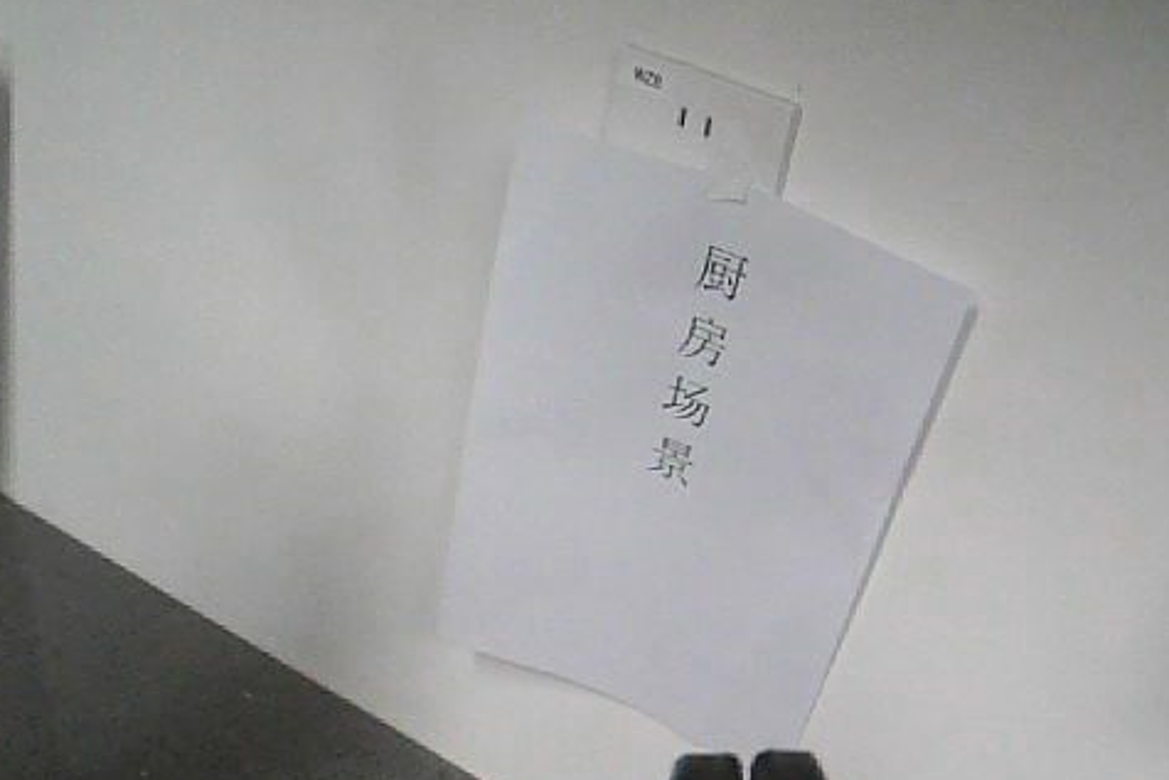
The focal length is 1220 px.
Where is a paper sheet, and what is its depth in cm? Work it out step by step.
Pixel: (710, 377)
Opposite edges: (481, 367), (882, 530)
Size in pixels = √((882 − 481)² + (530 − 367)²) = 433 px
Actual size ≈ 21.4 cm
Distance from the camera = focal length × actual size ÷ size in pixels = 1220 × 21.4 ÷ 433 = 60.3 cm
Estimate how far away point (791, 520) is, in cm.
58.2
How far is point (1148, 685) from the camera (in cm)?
53.5
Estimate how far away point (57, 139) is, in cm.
72.2
